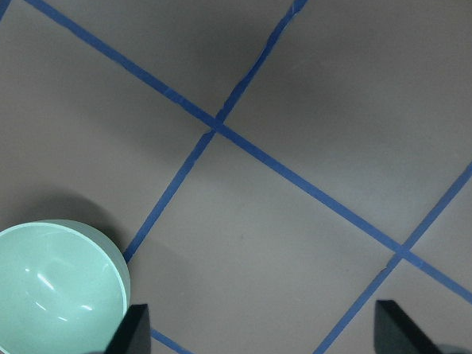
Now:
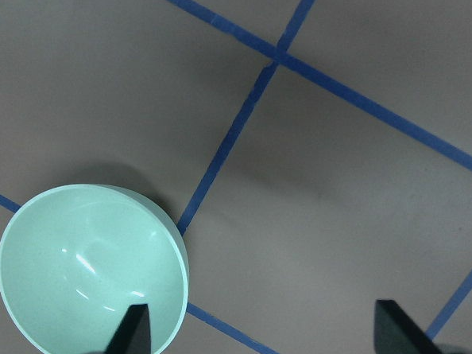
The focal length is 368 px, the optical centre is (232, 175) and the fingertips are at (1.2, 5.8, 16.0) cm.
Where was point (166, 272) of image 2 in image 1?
[112, 290]
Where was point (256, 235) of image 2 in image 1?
[190, 264]
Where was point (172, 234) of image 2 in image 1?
[116, 263]
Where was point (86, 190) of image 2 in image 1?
[46, 226]
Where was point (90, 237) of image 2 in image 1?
[50, 259]
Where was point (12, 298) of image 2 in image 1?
out of view
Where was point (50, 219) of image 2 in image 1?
[16, 244]
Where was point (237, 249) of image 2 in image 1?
[174, 274]
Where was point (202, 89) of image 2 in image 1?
[152, 146]
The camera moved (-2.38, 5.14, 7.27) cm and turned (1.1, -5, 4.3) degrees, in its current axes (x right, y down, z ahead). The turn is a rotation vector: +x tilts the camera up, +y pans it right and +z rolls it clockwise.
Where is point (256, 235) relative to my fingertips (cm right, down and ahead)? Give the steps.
Same point in image 1: (190, 264)
Lens distortion: small
Without the rotation = (190, 264) rotated by (-1.1, 5, -4.3) degrees = (229, 273)
Shift in y = 273 - 235 = 38 px
Pixels from centre = 273 - 175 = 98 px
Depth = (focal length * move down - pixels from centre * move ahead) / shift = (368 * 5.14 - 98 * 7.27) / 38 = (1891.52 - 712.46) / 38 = 1179.06 / 38 = 31.0 cm
Right of the camera = (x - centre x) * depth / focal length = (256 - 232) * 31.0 / 368 = 2.0 cm
Down from the camera = (y - centre y) * depth / focal length = (235 - 175) * 31.0 / 368 = 5.1 cm
From the fingertips = (right, down, depth) - fingertips = (2.0, 5.1, 31.0) - (1.2, 5.8, 16.0) = (0.8, -0.7, 15.0) cm
Between the fingers? no
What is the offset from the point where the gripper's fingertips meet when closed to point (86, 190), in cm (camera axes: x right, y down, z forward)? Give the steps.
Same point in image 1: (46, 226)
Lens distortion: small
Without the rotation = (46, 226) rotated by (-1.1, 5, -4.3) degrees = (89, 243)
Shift in y = 243 - 190 = 53 px
Pixels from centre = 243 - 175 = 68 px
Depth = (focal length * move down - pixels from centre * move ahead) / shift = (368 * 5.14 - 68 * 7.27) / 53 = (1891.52 - 494.36) / 53 = 1397.16 / 53 = 26.4 cm
Right of the camera = (x - centre x) * depth / focal length = (86 - 232) * 26.4 / 368 = -10.5 cm
Down from the camera = (y - centre y) * depth / focal length = (190 - 175) * 26.4 / 368 = 1.1 cm
From the fingertips = (right, down, depth) - fingertips = (-10.5, 1.1, 26.4) - (1.2, 5.8, 16.0) = (-11.7, -4.7, 10.4) cm
Between the fingers? no
